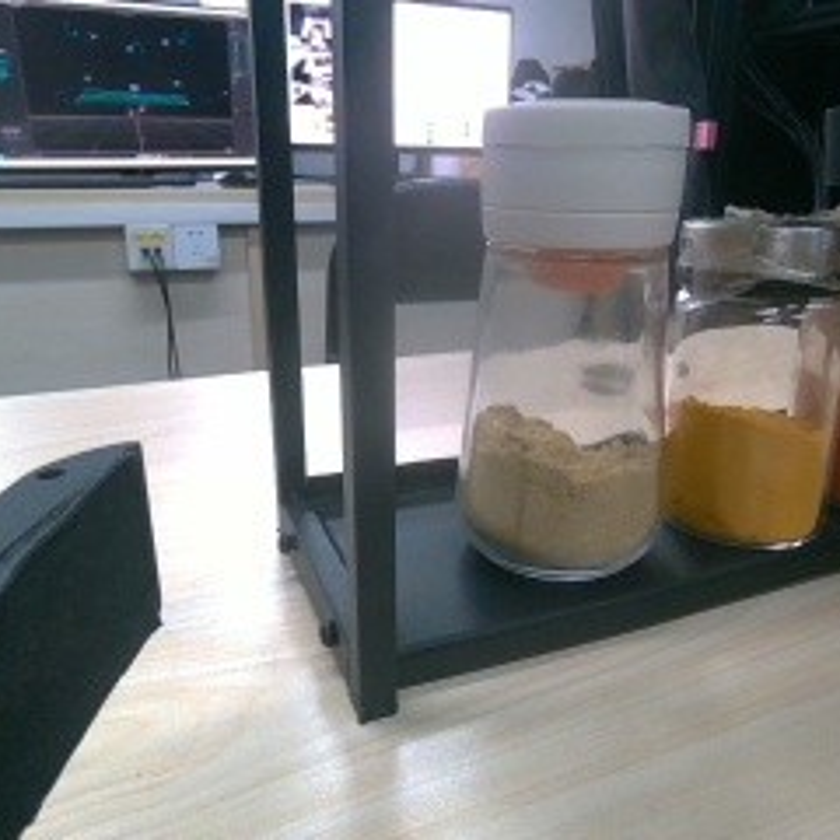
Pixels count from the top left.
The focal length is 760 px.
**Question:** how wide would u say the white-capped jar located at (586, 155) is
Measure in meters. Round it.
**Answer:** Probably around 0.06m.

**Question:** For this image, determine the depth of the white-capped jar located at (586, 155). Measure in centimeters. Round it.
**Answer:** Estimated at 23cm.

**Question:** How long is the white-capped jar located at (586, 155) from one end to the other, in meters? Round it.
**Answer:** I make the white-capped jar located at (586, 155) about 0.16m.

